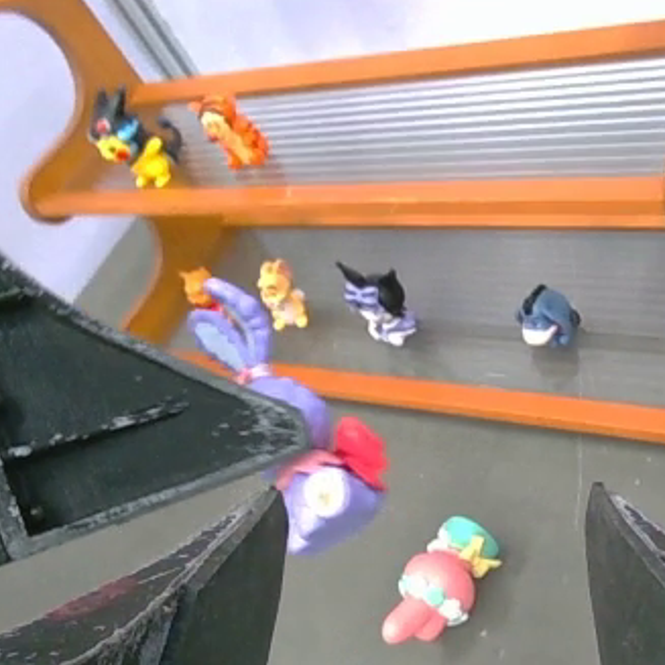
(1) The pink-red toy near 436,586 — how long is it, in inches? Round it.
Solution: approximately 3in
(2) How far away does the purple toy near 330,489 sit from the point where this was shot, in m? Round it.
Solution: approximately 0.23m
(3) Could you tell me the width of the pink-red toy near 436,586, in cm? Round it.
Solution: approximately 4cm
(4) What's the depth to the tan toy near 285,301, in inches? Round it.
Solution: approximately 24in
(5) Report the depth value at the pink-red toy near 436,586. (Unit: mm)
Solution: approximately 419mm
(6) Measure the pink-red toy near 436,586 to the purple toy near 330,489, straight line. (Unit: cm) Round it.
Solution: approximately 21cm
